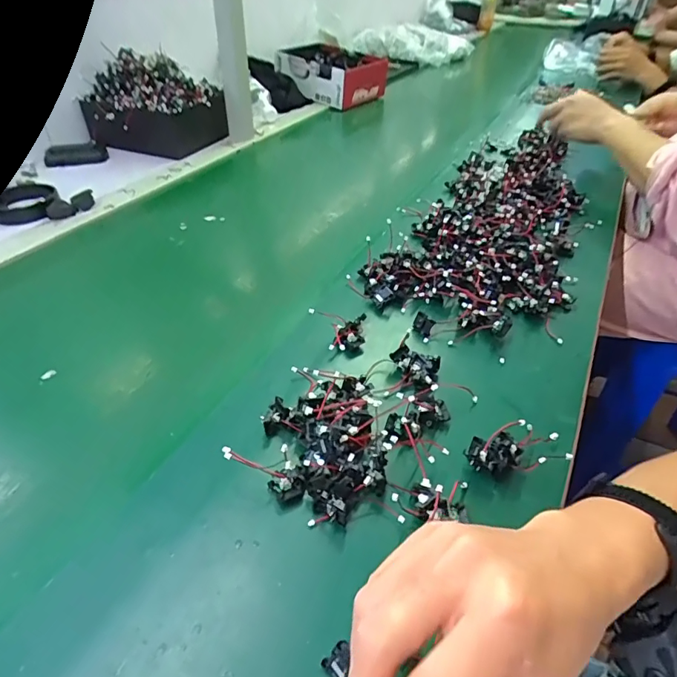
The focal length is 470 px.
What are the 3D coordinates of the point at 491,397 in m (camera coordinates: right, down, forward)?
(0.147, 0.057, 0.452)

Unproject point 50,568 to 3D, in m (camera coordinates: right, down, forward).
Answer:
(-0.200, 0.160, 0.326)

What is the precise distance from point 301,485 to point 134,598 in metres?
0.13

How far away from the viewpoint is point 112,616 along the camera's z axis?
30.2 centimetres

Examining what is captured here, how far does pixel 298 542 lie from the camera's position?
0.34m

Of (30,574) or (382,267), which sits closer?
(30,574)

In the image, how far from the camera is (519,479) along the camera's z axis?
1.260ft

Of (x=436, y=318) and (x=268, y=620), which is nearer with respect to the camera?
(x=268, y=620)

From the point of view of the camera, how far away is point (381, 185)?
1.41 m

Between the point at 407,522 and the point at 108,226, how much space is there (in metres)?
0.66

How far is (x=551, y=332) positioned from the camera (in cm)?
52.9

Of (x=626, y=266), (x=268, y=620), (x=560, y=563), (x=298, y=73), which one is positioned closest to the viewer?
(x=560, y=563)

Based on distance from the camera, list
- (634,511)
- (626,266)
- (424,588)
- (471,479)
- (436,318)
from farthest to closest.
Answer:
(626,266) → (436,318) → (471,479) → (634,511) → (424,588)

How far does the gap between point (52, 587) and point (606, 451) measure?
0.99 meters

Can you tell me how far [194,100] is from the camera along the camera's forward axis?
0.92m

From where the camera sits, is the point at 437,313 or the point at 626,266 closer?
the point at 437,313

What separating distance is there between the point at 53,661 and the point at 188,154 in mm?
848

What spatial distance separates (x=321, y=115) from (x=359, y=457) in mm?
1140

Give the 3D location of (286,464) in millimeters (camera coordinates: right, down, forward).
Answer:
(-41, 100, 373)

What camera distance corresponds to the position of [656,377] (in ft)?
2.90

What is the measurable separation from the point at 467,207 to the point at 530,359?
0.31m

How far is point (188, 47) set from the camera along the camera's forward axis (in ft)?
3.22

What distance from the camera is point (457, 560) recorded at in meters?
0.19
